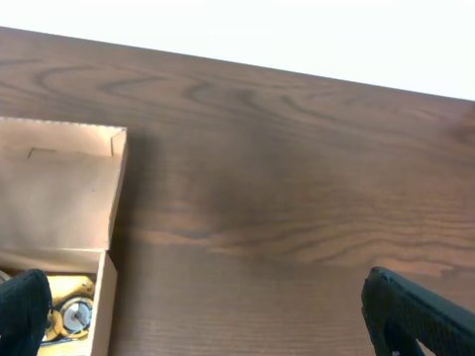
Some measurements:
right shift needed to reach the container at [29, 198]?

no

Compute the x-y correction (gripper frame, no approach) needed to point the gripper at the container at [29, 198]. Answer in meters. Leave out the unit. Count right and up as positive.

(-0.183, -0.087)

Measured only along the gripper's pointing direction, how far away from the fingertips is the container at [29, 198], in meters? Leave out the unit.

0.219

